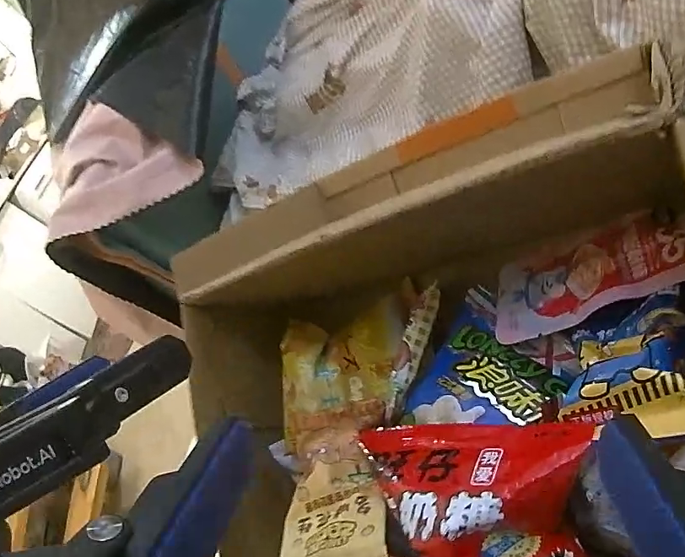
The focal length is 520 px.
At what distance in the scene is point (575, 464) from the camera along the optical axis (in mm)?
164

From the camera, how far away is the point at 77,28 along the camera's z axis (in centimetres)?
78.0

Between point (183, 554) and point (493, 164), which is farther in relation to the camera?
point (493, 164)

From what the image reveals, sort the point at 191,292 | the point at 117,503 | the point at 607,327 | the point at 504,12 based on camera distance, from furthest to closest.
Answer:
the point at 117,503
the point at 504,12
the point at 191,292
the point at 607,327

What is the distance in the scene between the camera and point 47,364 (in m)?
2.159

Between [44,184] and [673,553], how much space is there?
305.8 cm

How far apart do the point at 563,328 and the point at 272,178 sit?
52.2 centimetres

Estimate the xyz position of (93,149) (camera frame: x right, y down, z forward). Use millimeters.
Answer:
(-330, -164, 610)

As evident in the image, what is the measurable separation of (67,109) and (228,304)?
0.710m

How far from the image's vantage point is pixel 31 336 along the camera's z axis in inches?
89.01

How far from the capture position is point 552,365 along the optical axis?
0.757ft

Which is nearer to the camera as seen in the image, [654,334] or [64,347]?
[654,334]

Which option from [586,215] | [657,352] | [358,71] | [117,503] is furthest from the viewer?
[117,503]

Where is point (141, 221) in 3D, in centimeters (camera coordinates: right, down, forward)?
(-25.7, -7.1, 62.4)

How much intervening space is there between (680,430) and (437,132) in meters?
0.287

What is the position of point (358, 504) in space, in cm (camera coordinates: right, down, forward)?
(0.5, 10.2, 22.0)

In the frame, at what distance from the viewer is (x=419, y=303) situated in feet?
0.911

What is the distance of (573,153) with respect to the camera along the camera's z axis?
0.166 metres

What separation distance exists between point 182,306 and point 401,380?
14.3cm

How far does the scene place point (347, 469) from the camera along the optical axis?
0.786 feet

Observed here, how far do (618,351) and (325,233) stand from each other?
0.444ft

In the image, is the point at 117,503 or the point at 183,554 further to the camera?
the point at 117,503

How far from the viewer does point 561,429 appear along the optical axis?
0.174m
